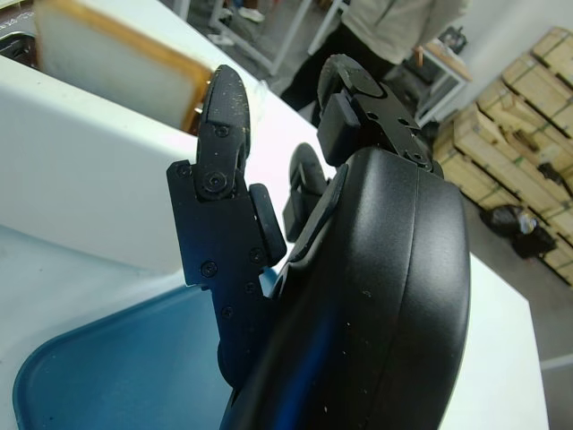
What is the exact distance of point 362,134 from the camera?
9.7 cm

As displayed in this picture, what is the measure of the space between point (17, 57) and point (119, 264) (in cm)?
17.5

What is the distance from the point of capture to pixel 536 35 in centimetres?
291.6

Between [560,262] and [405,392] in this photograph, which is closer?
[405,392]

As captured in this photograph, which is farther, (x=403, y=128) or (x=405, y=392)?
(x=403, y=128)

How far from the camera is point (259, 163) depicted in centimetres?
45.8

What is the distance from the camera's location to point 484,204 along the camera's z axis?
316.4 centimetres

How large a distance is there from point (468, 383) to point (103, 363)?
1.535ft

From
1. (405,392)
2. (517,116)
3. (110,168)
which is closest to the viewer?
(405,392)

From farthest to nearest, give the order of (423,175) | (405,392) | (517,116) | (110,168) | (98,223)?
(517,116) → (98,223) → (110,168) → (423,175) → (405,392)

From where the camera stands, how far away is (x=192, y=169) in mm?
78

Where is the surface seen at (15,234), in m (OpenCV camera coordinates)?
(-0.226, 0.019, 0.227)

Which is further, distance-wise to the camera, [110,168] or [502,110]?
[502,110]

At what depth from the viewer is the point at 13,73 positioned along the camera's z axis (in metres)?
0.135

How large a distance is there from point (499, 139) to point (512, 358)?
10.753 ft

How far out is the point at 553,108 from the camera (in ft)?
9.394

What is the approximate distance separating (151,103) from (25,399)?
214mm

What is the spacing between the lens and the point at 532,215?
2993 millimetres

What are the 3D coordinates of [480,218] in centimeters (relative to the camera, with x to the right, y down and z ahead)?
(231.7, 7.4, 309.1)

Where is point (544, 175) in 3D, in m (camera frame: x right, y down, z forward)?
(2.864, -0.394, 2.847)

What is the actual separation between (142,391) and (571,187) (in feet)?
14.725

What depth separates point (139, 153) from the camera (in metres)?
0.158

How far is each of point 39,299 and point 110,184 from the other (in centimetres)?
12.1
